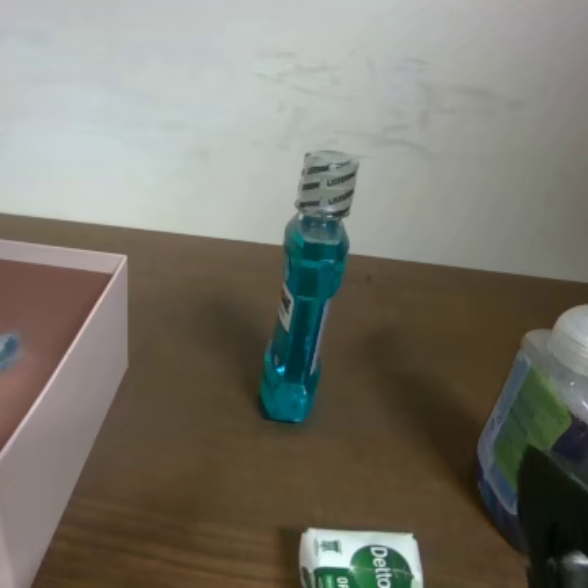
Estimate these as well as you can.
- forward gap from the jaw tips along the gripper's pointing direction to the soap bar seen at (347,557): 0.098 m
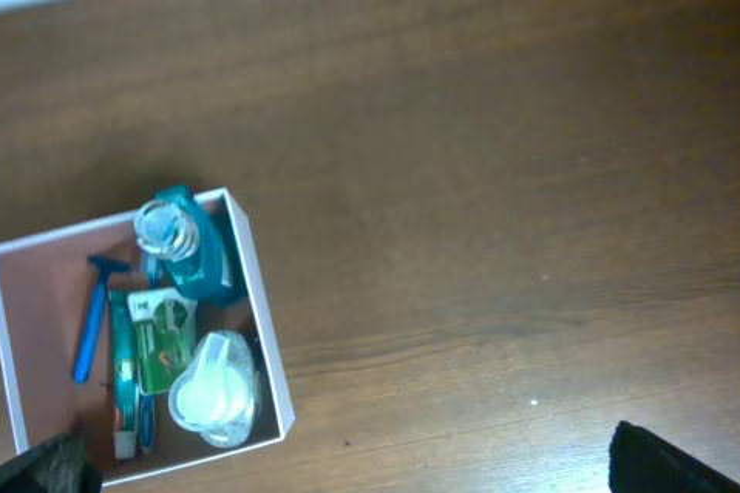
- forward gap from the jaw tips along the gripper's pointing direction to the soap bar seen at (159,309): 0.303 m
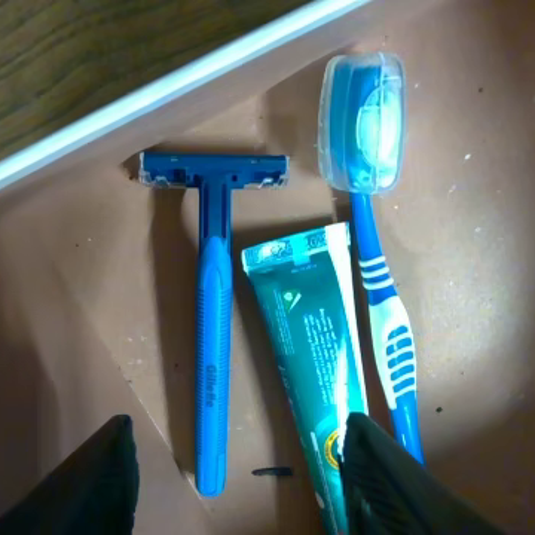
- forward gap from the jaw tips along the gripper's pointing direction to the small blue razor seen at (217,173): 0.064 m
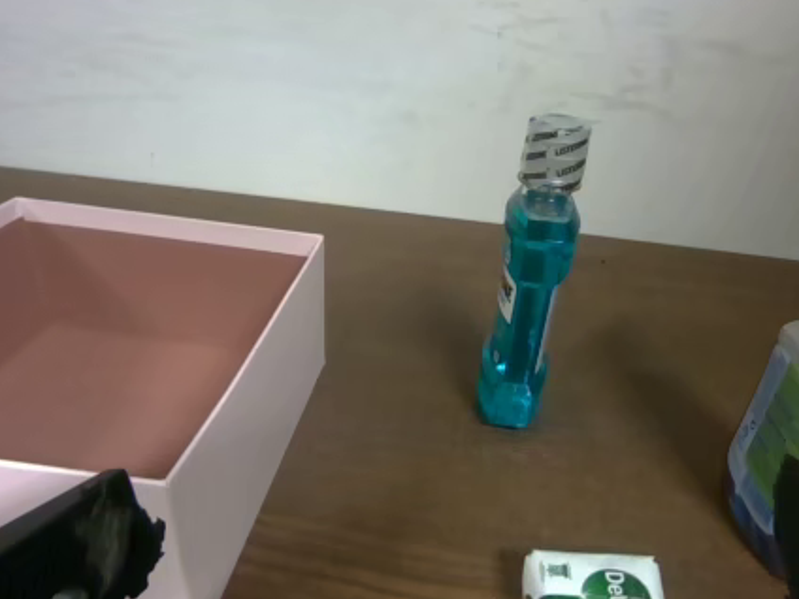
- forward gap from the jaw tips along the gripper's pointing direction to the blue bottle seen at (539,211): 0.214 m
